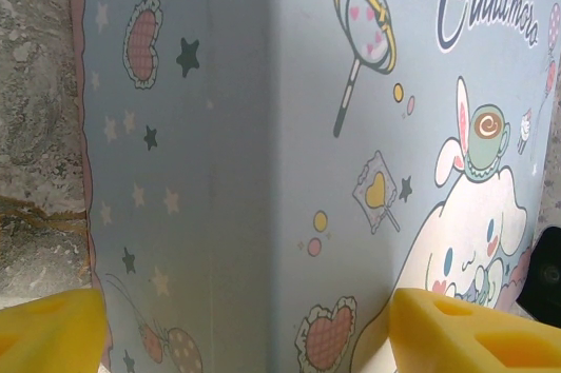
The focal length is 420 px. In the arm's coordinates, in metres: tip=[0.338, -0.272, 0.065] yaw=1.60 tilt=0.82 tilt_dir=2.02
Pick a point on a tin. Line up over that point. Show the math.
Tin: at (246, 167)
Going straight down, the gripper lands at: (246, 312)
Error right in the image ≈ -0.018 m
Error up in the image ≈ 0.038 m
Image right, in the arm's axes = (cos(yaw), sin(yaw)) = (cos(1.60), sin(1.60)) = (-0.029, 1.000)
Image up, in the arm's axes = (-sin(yaw), cos(yaw)) = (-1.000, -0.029)
Move = error right × image right + error up × image up = -0.018 × (-0.029, 1.000) + 0.038 × (-1.000, -0.029) = (-0.037, -0.019) m
Goal = tip + move = (0.338, -0.272) + (-0.037, -0.019) = (0.301, -0.291) m
Distance to move = √((-0.037)² + (-0.019)²) = 0.042 m
Lined up to begin with (within 0.02 m)? 0.042 ≥ 0.02, so no
